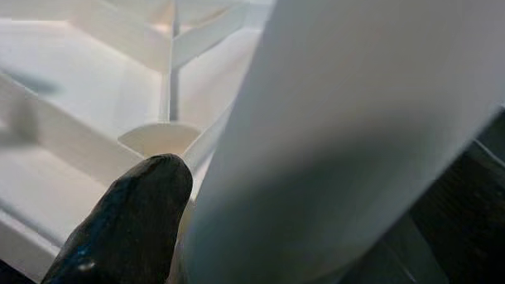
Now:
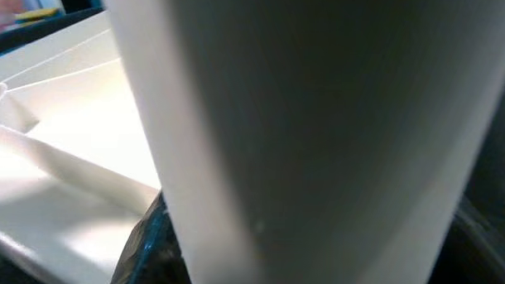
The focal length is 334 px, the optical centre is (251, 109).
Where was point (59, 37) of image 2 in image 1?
out of view
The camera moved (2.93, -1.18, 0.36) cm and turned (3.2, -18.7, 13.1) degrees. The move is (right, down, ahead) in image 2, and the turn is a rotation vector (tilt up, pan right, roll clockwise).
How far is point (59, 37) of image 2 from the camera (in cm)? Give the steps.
In image 1: out of view, so can't triangulate
Depth by eye ≈ 30.4 cm
